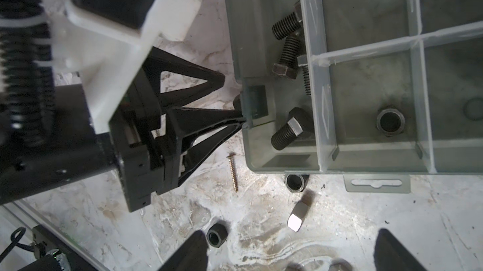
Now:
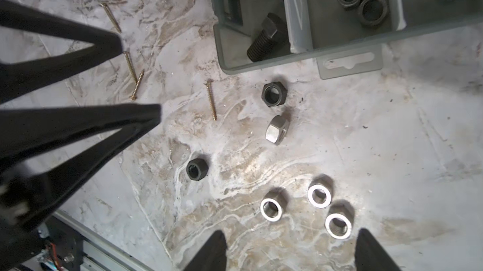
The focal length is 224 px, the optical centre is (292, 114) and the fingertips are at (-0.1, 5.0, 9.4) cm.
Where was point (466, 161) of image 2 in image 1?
out of view
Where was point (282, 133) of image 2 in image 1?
[303, 218]
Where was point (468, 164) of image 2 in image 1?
out of view
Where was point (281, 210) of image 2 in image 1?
out of view
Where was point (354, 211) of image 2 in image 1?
out of view
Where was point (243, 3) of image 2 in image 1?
[268, 91]
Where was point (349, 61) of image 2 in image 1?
[376, 182]
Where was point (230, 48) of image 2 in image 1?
[256, 147]
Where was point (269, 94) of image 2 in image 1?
[292, 181]
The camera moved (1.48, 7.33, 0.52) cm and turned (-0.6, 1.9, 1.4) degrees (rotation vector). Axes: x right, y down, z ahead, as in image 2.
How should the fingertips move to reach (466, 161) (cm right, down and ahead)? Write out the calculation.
Same point in image 1: out of view, so can't triangulate
Depth by eye ≈ 17.1 cm
Right of the camera ≈ 13.3 cm
Down from the camera ≈ 3.4 cm
From the fingertips = (right, down, depth) - fingertips = (13.3, 3.4, 17.1) - (-0.1, 5.0, 9.4) = (13.4, -1.6, 7.7) cm
Between the fingers? no
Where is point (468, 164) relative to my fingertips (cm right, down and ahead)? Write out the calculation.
Same point in image 1: out of view, so can't triangulate
Depth by eye ≈ 17.1 cm
Right of the camera ≈ 13.5 cm
Down from the camera ≈ 3.6 cm
From the fingertips = (right, down, depth) - fingertips = (13.5, 3.6, 17.1) - (-0.1, 5.0, 9.4) = (13.6, -1.4, 7.7) cm
Between the fingers? no
